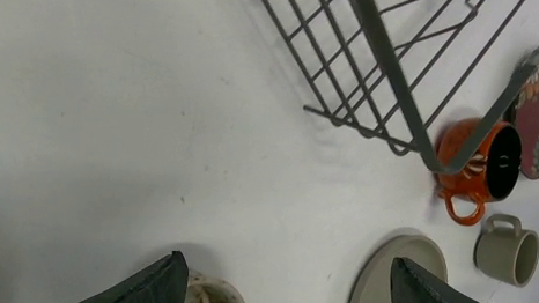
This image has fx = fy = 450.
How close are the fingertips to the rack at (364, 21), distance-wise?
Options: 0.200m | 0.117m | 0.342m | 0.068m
0.117m

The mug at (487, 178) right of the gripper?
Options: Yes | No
Yes

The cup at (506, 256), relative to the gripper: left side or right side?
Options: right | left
right

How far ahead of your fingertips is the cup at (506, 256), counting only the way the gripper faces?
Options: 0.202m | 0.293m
0.202m

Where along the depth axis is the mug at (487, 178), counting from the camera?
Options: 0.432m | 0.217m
0.432m

